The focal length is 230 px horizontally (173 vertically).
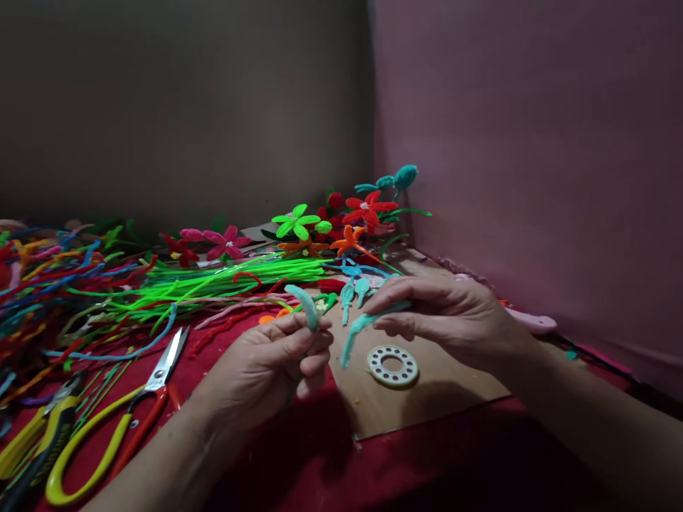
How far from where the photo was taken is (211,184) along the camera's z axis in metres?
0.71

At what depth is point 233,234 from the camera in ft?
1.35

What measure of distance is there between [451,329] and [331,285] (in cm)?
23.3

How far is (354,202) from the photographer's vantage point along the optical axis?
1.305ft

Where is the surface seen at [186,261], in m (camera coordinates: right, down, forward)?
(-0.291, 0.014, 0.395)

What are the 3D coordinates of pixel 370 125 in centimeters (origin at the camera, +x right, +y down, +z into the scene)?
(5.5, -34.6, 45.7)

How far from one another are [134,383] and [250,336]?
22.1cm

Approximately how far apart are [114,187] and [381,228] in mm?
1304

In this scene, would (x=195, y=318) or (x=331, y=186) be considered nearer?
(x=195, y=318)

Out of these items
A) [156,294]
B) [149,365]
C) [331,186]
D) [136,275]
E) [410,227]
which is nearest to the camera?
[149,365]

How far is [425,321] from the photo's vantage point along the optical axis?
0.527 feet

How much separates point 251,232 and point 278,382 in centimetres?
42.8

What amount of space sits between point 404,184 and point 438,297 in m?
0.29

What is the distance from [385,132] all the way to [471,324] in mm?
450

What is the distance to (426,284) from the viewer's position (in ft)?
0.54

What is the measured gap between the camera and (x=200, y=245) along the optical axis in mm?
456

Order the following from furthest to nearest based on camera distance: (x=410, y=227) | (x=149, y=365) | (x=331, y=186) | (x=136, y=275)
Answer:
(x=331, y=186) > (x=410, y=227) > (x=136, y=275) > (x=149, y=365)

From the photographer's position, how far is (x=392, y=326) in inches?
6.39

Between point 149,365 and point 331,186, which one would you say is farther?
point 331,186

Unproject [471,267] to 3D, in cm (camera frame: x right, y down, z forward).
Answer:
(20.6, 2.5, 38.6)

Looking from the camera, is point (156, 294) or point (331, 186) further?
point (331, 186)

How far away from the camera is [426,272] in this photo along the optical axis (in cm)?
42.2

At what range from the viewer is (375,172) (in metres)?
0.51
